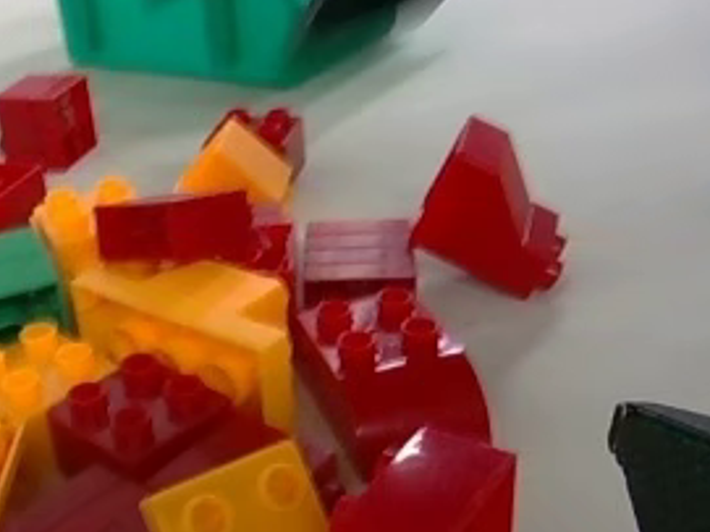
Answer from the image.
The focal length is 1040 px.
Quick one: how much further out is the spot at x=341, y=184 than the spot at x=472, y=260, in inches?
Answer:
3.6 inches
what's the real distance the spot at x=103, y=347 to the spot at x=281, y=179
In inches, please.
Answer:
4.1 inches
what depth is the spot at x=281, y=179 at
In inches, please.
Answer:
13.9 inches
